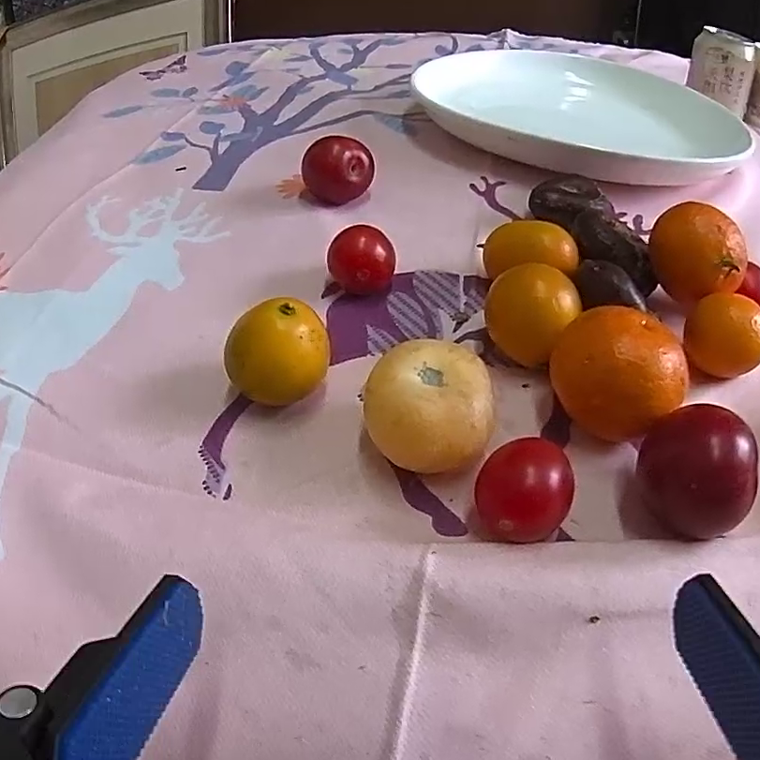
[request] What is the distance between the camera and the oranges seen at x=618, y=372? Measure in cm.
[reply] 16.9 cm
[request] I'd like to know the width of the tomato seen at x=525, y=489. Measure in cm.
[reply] 2.9 cm
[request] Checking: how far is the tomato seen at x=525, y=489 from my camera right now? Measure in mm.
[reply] 156 mm
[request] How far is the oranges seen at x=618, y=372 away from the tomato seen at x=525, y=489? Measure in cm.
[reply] 4.8 cm
